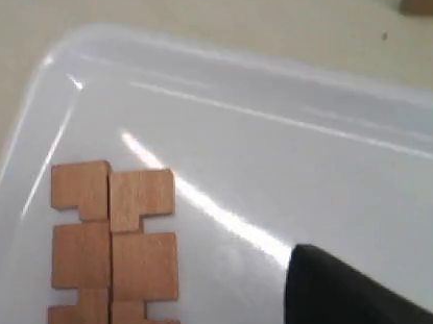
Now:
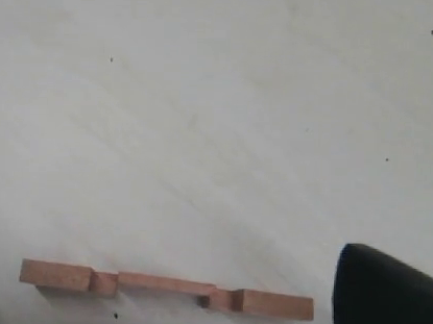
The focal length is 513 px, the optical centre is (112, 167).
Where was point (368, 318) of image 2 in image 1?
on the gripper
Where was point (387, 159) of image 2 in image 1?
out of view
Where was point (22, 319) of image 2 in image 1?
out of view
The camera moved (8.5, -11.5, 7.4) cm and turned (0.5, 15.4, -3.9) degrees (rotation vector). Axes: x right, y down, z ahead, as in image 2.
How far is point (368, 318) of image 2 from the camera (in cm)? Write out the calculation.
In image 1: it moves with the camera, so can't triangulate
Depth: about 10.6 cm
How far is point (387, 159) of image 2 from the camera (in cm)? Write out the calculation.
In image 1: out of view, so can't triangulate
Depth: about 16.9 cm
